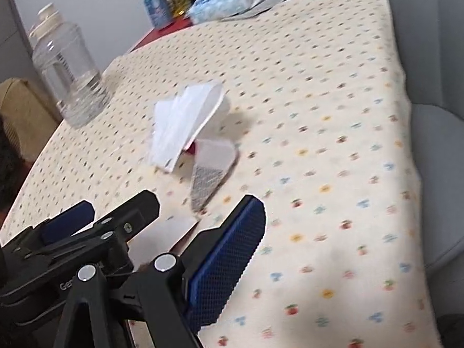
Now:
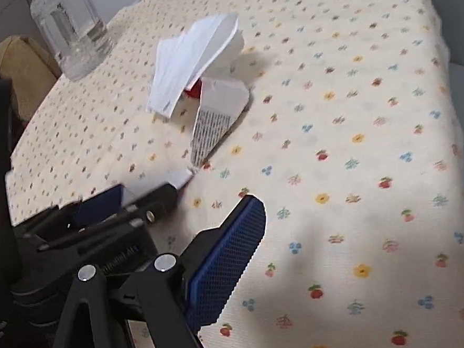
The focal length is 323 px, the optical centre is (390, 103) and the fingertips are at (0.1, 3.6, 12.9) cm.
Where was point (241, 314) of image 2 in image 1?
[235, 328]
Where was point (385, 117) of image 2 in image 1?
[348, 170]
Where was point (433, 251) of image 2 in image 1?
[382, 278]
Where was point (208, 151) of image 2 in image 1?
[204, 200]
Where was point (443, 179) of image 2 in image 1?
[393, 221]
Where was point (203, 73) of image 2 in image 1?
[197, 135]
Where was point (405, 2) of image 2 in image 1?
[370, 60]
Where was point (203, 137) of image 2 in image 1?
[200, 189]
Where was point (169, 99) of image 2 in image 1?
[170, 157]
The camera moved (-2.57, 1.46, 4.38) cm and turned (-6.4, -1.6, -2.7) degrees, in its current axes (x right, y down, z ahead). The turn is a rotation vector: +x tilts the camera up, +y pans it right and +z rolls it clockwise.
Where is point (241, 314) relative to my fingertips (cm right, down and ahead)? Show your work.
Same point in image 1: (235, 328)
Lens distortion: too large to triangulate
Depth ≈ 12.7 cm
Right of the camera ≈ -7.7 cm
Down from the camera ≈ 10.9 cm
From the fingertips = (right, down, depth) - fingertips = (-7.7, 10.9, 12.7) - (0.1, 3.6, 12.9) = (-7.8, 7.3, -0.2) cm
Between the fingers? no
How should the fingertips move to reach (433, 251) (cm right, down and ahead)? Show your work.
Same point in image 1: (382, 278)
Lens distortion: too large to triangulate
Depth ≈ 14.9 cm
Right of the camera ≈ 2.1 cm
Down from the camera ≈ 7.4 cm
From the fingertips = (right, down, depth) - fingertips = (2.1, 7.4, 14.9) - (0.1, 3.6, 12.9) = (2.0, 3.8, 2.0) cm
Between the fingers? no
